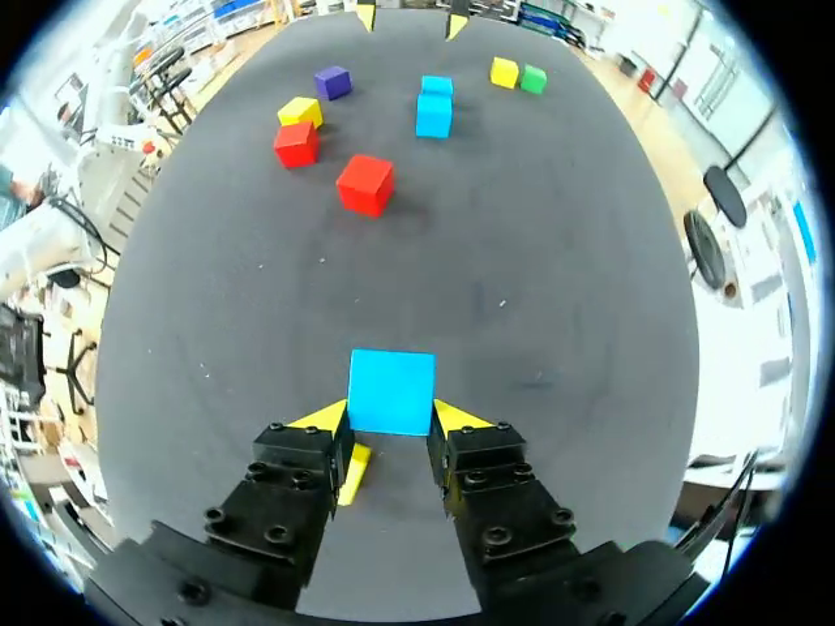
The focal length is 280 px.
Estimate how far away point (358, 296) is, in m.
0.180
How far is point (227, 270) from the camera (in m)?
0.186
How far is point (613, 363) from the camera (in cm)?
16.5
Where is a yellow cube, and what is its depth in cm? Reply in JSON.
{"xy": [303, 110], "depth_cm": 19.5}
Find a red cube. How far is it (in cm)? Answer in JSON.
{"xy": [296, 140], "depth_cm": 18.5}
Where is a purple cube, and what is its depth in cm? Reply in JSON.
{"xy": [334, 78], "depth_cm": 21.6}
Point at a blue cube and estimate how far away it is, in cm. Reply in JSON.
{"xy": [389, 384], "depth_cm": 8.8}
